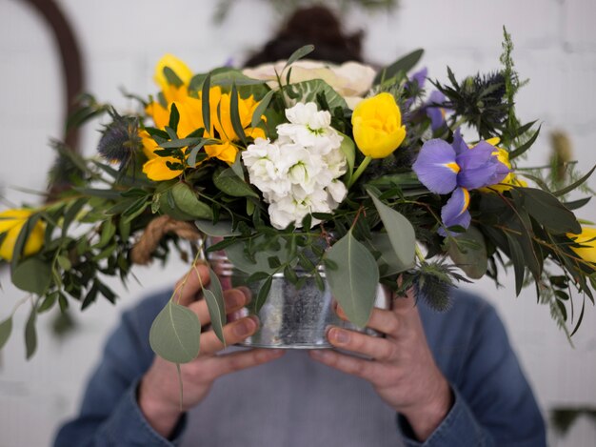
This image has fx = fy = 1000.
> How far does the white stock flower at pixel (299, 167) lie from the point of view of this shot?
938 millimetres.
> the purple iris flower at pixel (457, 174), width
98 millimetres.
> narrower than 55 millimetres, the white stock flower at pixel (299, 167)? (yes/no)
No.
